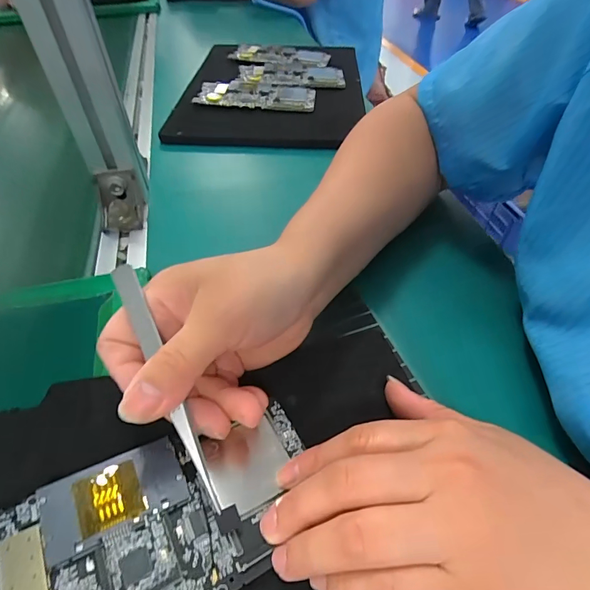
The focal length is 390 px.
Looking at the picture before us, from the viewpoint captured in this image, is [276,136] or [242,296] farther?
[276,136]

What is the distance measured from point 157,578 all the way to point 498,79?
329mm

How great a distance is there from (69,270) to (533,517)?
2.411 m

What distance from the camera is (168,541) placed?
166 mm

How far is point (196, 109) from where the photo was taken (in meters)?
0.480

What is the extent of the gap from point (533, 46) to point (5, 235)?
83.60 inches

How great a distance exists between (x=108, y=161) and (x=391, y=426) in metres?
0.319

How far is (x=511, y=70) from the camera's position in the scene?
0.793ft

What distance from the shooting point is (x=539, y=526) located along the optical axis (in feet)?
0.439

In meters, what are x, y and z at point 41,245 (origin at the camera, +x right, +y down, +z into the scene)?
(-1.269, -0.249, 1.926)

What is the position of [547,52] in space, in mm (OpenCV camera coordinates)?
(144, -138, 220)

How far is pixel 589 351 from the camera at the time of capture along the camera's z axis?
0.209 meters

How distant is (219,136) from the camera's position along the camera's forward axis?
450 millimetres

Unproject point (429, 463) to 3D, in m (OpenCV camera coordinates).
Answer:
(0.052, 0.066, 0.150)

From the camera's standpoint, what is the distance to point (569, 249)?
225 millimetres

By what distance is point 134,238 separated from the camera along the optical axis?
13.57 inches

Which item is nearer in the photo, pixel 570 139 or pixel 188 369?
pixel 188 369

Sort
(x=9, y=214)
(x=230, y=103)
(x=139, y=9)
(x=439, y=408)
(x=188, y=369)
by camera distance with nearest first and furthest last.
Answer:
(x=188, y=369), (x=439, y=408), (x=230, y=103), (x=139, y=9), (x=9, y=214)

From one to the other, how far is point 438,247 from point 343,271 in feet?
0.389

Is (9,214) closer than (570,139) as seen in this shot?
No

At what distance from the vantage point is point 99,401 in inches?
8.15

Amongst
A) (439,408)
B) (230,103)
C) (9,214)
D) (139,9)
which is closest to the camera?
(439,408)

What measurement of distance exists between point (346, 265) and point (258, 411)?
0.113 meters
